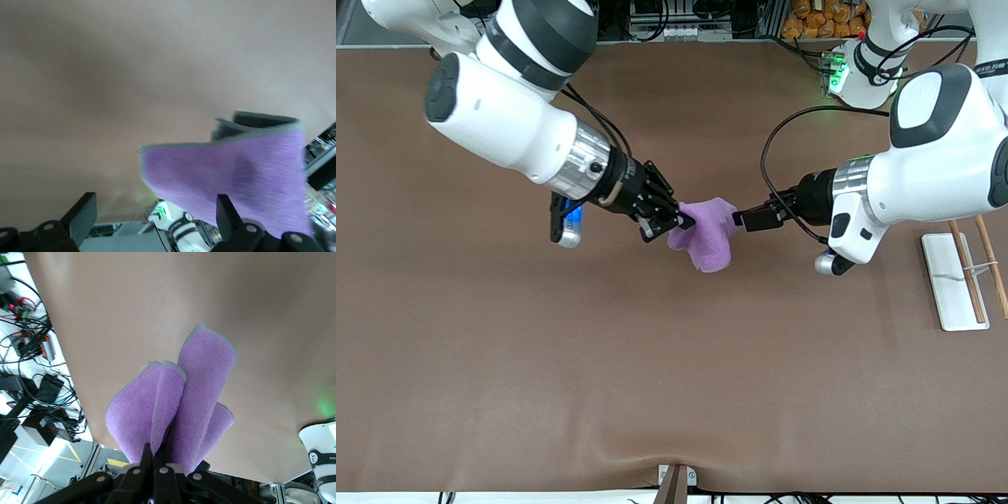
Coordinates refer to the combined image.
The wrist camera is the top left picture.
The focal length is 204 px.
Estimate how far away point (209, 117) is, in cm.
71.2
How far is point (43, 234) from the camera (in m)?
0.10
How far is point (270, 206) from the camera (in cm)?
17.1
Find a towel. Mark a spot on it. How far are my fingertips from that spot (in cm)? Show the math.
Where the fingertips would meet: pixel (156, 205), depth ~ 16.4 cm
Towel: pixel (236, 173), depth ~ 18.0 cm
Forward = object depth - fingertip depth = 18.0 - 16.4 = 1.6 cm
Right of the fingertips ~ 7.0 cm
Down from the fingertips ~ -2.2 cm
Distance = sqrt(forward**2 + right**2 + down**2) = sqrt(1.6**2 + 7.0**2 + (-2.2)**2) = 7.5 cm
